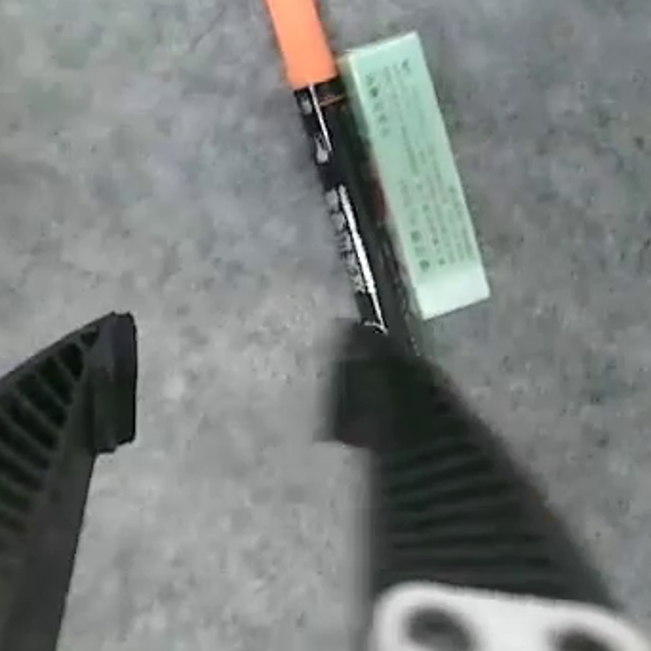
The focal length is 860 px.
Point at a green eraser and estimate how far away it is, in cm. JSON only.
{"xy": [387, 75], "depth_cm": 19.7}
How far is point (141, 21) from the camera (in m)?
0.19
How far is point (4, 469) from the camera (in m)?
0.10
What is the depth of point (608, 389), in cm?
20.7
